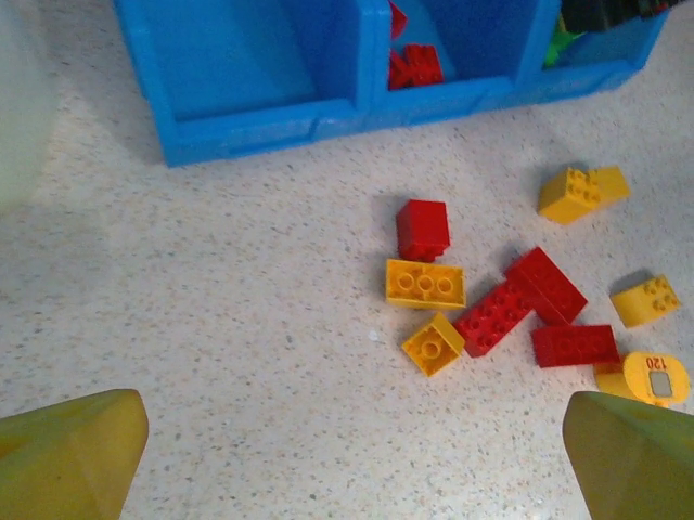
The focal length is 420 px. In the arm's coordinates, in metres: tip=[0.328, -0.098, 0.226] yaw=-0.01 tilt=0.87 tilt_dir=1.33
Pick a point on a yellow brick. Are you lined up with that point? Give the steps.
Yellow brick: at (646, 302)
Where the gripper would land if it went straight down: (270, 417)
Gap right in the image: about 0.321 m
Gap up in the image: about 0.099 m
Image right, in the arm's axes = (cos(yaw), sin(yaw)) = (cos(-0.01), sin(-0.01)) = (1.000, -0.010)
Image up, in the arm's axes = (-sin(yaw), cos(yaw)) = (0.010, 1.000)
Move = gap right * image right + gap up * image up = 0.321 * (1.000, -0.010) + 0.099 * (0.010, 1.000) = (0.322, 0.096) m
Goal = tip + move = (0.328, -0.098) + (0.322, 0.096) = (0.650, -0.002) m
Distance to move = sqrt(0.322^2 + 0.096^2) = 0.336 m
Lined up (within 0.02 m)? 0.336 >= 0.02, so no
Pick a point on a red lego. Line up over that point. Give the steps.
Red lego: at (557, 302)
Where the gripper would land if it went straight down: (270, 417)
Gap right in the image: about 0.225 m
Gap up in the image: about 0.091 m
Image right, in the arm's axes = (cos(yaw), sin(yaw)) = (cos(-0.01), sin(-0.01)) = (1.000, -0.010)
Image up, in the arm's axes = (-sin(yaw), cos(yaw)) = (0.010, 1.000)
Move = gap right * image right + gap up * image up = 0.225 * (1.000, -0.010) + 0.091 * (0.010, 1.000) = (0.226, 0.089) m
Goal = tip + move = (0.328, -0.098) + (0.226, 0.089) = (0.554, -0.009) m
Distance to move = sqrt(0.226^2 + 0.089^2) = 0.243 m
Lined up before the move (within 0.02 m)? 0.243 >= 0.02, so no
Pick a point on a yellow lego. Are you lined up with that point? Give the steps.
Yellow lego: at (415, 284)
Where the gripper would land if it went straight down: (270, 417)
Gap right in the image: about 0.101 m
Gap up in the image: about 0.097 m
Image right, in the arm's axes = (cos(yaw), sin(yaw)) = (cos(-0.01), sin(-0.01)) = (1.000, -0.010)
Image up, in the arm's axes = (-sin(yaw), cos(yaw)) = (0.010, 1.000)
Move = gap right * image right + gap up * image up = 0.101 * (1.000, -0.010) + 0.097 * (0.010, 1.000) = (0.102, 0.096) m
Goal = tip + move = (0.328, -0.098) + (0.102, 0.096) = (0.430, -0.002) m
Distance to move = sqrt(0.102^2 + 0.096^2) = 0.140 m
Lined up (within 0.02 m)? 0.140 >= 0.02, so no
